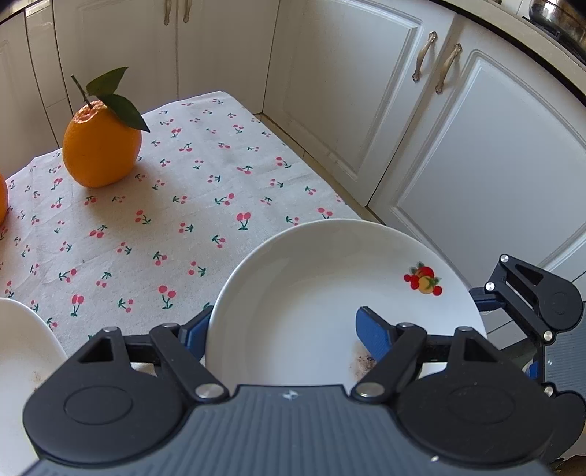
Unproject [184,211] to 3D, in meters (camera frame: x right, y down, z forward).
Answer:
(-0.090, -0.030, 0.220)

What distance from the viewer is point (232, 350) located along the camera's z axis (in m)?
0.135

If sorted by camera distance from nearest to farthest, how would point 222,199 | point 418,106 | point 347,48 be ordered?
1. point 222,199
2. point 418,106
3. point 347,48

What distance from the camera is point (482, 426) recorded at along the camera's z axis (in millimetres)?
39

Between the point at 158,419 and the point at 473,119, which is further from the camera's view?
the point at 473,119

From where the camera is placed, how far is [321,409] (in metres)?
0.055

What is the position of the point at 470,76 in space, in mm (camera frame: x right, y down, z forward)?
(396, -374, 414)

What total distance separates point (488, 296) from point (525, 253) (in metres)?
0.537

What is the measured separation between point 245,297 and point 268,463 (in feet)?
0.370

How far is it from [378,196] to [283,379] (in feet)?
2.555

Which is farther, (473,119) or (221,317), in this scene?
(473,119)

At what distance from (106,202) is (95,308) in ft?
0.340

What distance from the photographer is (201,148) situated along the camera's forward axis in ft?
0.869

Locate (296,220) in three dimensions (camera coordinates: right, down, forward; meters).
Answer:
(0.005, -0.022, 0.236)

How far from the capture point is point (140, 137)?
0.215 m

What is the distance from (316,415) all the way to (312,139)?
3.260 ft

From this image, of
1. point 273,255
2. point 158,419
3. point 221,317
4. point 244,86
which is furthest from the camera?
point 244,86

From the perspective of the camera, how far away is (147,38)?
0.566 meters

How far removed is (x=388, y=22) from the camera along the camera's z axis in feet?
1.564

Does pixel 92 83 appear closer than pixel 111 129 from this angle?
Yes

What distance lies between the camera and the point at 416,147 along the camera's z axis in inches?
24.98

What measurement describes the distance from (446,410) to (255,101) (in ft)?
3.998

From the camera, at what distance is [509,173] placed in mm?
449
